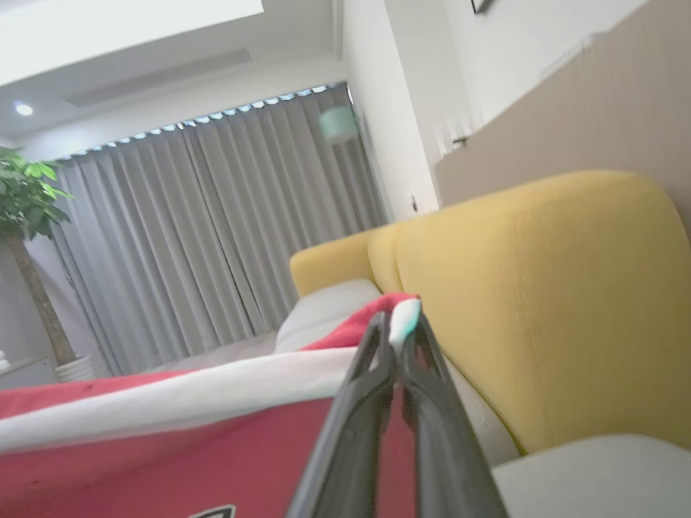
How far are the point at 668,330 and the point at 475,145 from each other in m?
0.89

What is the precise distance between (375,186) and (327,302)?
1835 mm

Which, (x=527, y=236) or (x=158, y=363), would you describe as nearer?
(x=527, y=236)

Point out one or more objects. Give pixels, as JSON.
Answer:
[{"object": "garment", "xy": [137, 460]}]

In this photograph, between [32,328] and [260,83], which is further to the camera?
[260,83]

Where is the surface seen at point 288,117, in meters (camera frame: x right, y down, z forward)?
(-0.495, -1.268, 3.582)

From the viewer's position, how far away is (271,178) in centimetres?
358.7

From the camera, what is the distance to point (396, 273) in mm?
1638

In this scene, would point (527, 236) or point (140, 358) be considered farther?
point (140, 358)

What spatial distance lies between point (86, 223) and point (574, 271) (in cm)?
401.1

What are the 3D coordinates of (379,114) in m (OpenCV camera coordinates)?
(0.229, -0.936, 2.508)

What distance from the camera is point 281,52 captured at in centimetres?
341.9

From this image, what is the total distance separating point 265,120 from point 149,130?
0.99 meters

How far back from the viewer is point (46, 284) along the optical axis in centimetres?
331.1

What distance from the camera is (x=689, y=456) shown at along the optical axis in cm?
33.9

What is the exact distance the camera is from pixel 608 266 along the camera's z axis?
470 mm

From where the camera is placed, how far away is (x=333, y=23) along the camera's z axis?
3083mm

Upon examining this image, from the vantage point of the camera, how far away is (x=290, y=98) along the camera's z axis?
11.743ft
